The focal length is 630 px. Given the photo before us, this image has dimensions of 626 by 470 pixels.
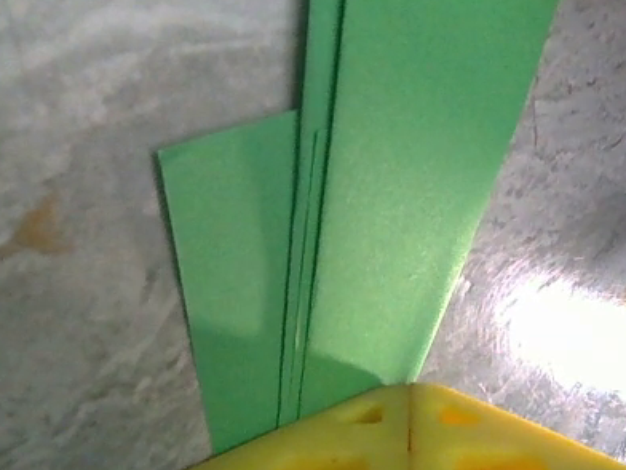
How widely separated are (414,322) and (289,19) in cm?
4.7

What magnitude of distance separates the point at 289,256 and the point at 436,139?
2.5cm

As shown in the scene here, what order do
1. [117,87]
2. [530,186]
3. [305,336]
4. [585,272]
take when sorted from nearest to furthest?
[117,87]
[305,336]
[530,186]
[585,272]

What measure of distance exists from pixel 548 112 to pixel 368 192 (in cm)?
4.3

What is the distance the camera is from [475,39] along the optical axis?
0.077 meters

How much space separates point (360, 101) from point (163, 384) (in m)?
0.036

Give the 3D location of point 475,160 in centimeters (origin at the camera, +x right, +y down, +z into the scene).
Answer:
(2.3, -1.1, 8.7)

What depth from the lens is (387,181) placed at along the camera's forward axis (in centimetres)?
7.6

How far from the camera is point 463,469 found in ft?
0.234

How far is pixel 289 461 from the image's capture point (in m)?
0.073

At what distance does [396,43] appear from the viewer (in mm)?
68

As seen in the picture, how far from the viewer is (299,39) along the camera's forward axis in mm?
62

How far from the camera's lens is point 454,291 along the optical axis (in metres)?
0.097

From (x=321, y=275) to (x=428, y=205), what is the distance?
0.75 inches

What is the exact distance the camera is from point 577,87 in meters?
0.102

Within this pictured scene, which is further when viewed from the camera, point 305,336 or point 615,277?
point 615,277

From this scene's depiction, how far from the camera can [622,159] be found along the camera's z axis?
0.124 m

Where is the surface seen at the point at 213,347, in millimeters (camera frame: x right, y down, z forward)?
(-10, 12, 68)

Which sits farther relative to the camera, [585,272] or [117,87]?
[585,272]

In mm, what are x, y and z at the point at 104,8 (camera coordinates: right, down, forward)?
(-16, -18, 50)

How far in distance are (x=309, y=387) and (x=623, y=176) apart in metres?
0.088

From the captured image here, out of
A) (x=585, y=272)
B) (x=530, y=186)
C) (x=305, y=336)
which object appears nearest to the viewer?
(x=305, y=336)

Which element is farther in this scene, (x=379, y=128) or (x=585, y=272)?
(x=585, y=272)
